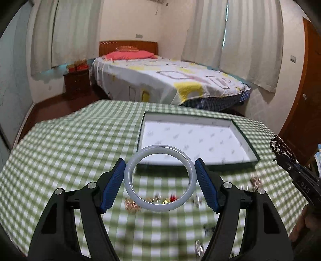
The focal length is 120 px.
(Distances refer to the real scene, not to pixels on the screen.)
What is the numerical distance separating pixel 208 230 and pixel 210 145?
0.781ft

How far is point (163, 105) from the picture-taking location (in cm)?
57.3

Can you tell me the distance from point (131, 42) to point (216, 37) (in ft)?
5.480

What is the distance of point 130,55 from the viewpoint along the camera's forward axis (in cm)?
177.6

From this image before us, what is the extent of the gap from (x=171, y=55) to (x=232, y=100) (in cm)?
180.5

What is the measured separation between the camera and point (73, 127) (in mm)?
347

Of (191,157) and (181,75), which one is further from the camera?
(181,75)

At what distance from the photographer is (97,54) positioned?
5.667 feet

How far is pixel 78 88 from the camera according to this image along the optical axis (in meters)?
1.655

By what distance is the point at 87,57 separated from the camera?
1642mm

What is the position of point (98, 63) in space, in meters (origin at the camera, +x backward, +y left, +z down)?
(-1.564, 0.974, -1.045)

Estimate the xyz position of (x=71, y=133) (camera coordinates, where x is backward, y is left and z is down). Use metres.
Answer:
(-0.326, 0.286, 0.011)

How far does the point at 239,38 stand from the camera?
1.089 m

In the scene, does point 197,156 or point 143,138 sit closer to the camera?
point 197,156

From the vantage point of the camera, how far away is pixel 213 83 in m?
0.893

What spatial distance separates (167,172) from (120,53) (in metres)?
2.130

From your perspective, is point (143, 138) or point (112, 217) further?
point (143, 138)
